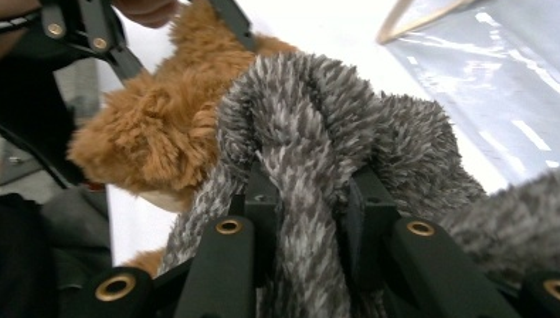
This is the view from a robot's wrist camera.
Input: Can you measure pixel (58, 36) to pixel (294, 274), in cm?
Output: 17.5 cm
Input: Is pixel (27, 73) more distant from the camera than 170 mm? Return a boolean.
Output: true
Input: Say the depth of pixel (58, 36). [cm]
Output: 15.9 cm
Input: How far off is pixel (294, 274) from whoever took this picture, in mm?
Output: 71 mm
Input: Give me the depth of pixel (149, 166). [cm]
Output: 15.0 cm
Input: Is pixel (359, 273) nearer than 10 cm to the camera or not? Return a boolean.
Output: true
